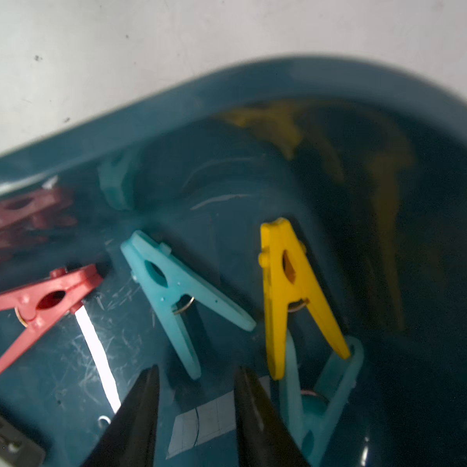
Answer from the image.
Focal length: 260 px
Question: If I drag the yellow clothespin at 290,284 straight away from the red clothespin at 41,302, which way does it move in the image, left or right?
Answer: right

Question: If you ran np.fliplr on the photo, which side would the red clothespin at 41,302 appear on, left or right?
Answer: right

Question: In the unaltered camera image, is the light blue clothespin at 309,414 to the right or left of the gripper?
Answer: right

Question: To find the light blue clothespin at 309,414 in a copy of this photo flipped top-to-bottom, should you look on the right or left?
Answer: right

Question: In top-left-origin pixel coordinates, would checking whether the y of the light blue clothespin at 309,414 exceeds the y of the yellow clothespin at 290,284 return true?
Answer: yes

